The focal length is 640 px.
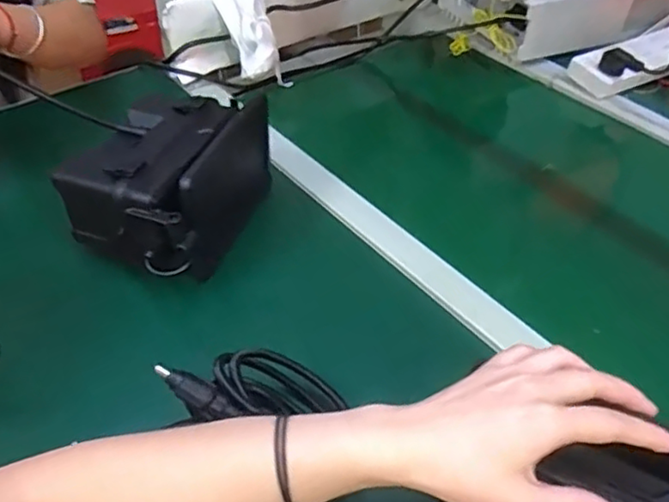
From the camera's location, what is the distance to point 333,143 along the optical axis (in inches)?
47.02

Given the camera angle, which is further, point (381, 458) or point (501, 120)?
point (501, 120)

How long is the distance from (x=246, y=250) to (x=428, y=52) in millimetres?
594

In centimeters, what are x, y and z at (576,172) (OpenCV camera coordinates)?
(38.9, -12.6, 103.6)

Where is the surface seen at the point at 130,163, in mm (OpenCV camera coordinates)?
(-180, -77, 569)

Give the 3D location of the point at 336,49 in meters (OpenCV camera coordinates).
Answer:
(0.003, -0.325, 1.041)

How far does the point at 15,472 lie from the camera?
1.155 ft

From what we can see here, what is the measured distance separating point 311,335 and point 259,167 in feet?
0.635

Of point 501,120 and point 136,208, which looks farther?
point 501,120

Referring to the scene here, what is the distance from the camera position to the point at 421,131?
1105 millimetres

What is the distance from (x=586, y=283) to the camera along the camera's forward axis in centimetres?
95.2

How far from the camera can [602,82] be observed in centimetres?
87.9

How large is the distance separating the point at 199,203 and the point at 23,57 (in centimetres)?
37.4

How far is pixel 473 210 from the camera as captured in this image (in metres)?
1.010

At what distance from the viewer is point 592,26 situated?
0.948 m

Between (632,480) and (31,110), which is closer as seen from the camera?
(632,480)

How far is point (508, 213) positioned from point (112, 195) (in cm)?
62.7

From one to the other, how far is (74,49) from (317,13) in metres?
0.340

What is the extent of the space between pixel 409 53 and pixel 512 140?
22.8 centimetres

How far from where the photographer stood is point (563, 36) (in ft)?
3.095

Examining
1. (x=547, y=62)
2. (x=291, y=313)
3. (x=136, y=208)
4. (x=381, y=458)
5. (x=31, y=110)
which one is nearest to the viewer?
(x=381, y=458)

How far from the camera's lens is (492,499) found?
34.5 cm

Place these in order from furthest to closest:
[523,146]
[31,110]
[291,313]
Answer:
[523,146] → [31,110] → [291,313]
